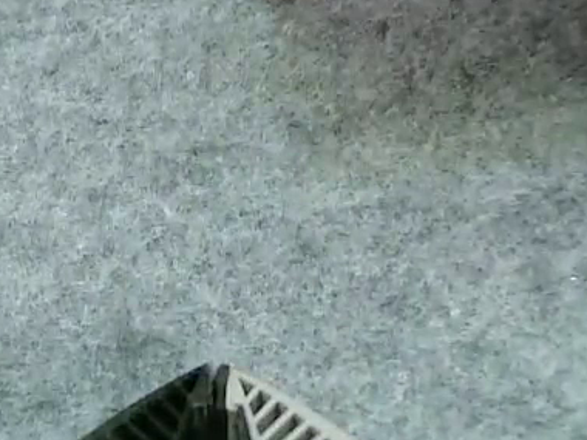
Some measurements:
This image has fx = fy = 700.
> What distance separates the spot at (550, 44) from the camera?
0.154 m.
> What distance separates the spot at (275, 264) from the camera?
0.144 m.
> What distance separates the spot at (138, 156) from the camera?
0.152 m.
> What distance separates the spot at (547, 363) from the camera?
0.136 m.
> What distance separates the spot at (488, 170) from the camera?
0.147 m.
